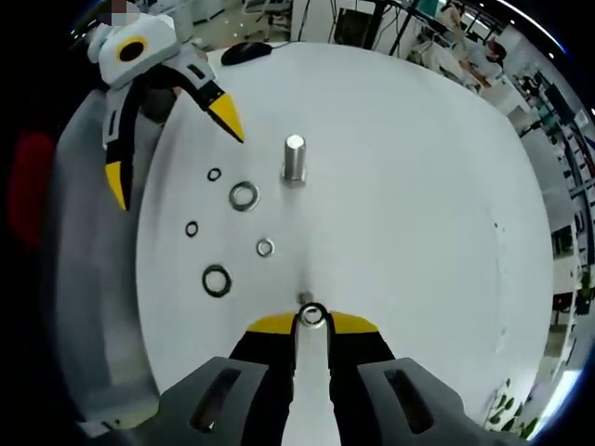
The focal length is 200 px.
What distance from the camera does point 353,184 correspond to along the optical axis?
0.23 meters

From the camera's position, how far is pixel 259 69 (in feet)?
0.92

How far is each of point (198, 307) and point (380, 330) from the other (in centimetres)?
20.6

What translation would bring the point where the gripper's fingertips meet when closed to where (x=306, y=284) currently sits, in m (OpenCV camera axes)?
(-0.002, -0.003, 0.073)

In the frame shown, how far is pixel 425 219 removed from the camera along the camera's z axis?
0.744 feet

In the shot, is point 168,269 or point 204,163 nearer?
point 168,269

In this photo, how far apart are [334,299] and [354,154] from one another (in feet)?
0.59

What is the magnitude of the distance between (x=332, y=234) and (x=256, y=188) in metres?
0.10

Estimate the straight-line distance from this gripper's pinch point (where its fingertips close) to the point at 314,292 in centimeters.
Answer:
7.2

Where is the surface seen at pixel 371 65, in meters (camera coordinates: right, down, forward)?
(0.149, -0.362, 0.310)

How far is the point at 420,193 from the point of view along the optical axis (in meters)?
0.24

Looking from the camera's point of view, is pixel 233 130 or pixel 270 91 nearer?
pixel 233 130

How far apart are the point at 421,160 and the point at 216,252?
308 mm

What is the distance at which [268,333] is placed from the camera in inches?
3.14

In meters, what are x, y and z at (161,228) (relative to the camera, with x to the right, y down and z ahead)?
(-0.179, 0.001, 0.200)

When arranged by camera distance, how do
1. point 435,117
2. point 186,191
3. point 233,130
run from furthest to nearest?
point 435,117
point 186,191
point 233,130

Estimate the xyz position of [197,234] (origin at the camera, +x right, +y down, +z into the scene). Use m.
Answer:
(-0.122, 0.008, 0.202)

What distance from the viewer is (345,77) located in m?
0.29

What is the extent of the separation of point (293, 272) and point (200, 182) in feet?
0.52

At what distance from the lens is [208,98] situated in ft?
0.44

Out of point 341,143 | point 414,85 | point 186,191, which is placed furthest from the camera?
point 414,85

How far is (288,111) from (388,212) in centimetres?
19.8

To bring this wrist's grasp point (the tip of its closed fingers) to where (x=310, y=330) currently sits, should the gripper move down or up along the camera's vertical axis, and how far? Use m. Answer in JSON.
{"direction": "down", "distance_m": 0.046}

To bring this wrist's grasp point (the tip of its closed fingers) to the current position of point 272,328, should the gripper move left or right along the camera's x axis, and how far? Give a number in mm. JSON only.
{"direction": "left", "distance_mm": 19}

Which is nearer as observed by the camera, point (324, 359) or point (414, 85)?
point (324, 359)

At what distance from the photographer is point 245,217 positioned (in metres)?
0.21

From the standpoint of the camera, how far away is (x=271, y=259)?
0.20 m
